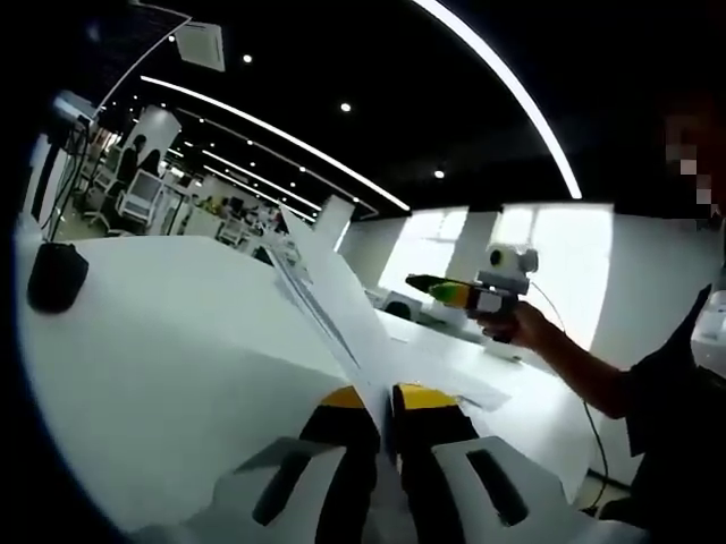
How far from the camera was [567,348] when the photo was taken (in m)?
0.286

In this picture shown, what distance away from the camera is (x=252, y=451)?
10.0cm
